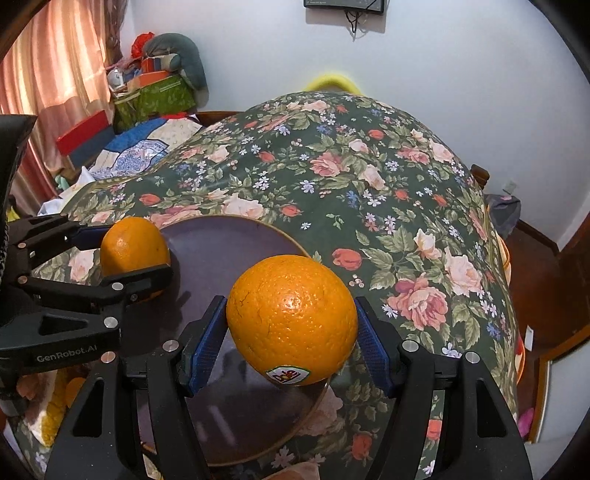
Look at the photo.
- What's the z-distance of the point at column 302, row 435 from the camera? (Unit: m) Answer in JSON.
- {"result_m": 0.105}
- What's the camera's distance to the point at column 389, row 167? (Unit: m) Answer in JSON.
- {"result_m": 0.304}
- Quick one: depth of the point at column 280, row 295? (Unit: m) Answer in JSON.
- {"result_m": 0.089}
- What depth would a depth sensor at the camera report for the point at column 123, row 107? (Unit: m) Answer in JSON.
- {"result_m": 1.020}
